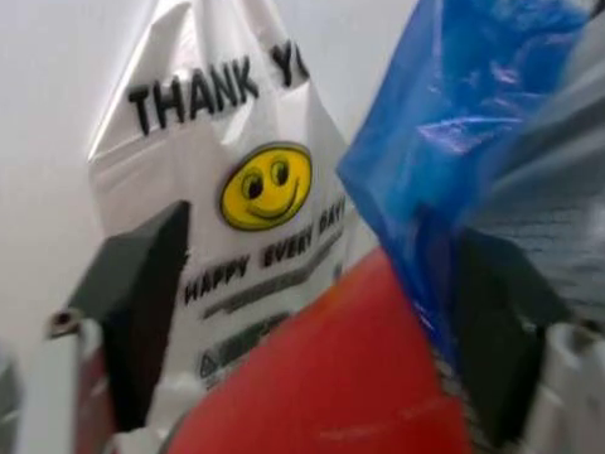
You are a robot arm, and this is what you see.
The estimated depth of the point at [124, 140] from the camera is 348 millimeters.
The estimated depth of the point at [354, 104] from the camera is 585 millimeters.
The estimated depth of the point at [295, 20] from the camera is 485 millimeters.
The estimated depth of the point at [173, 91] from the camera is 364 millimeters.
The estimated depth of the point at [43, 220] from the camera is 316 millimeters.
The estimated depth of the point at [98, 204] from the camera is 343 millimeters.
